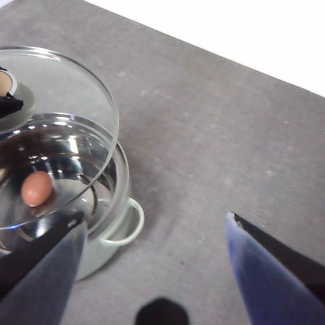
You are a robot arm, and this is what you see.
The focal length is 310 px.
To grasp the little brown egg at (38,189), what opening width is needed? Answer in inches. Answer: about 2.0 inches
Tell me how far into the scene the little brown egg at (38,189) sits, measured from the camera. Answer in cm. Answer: about 46.2 centimeters
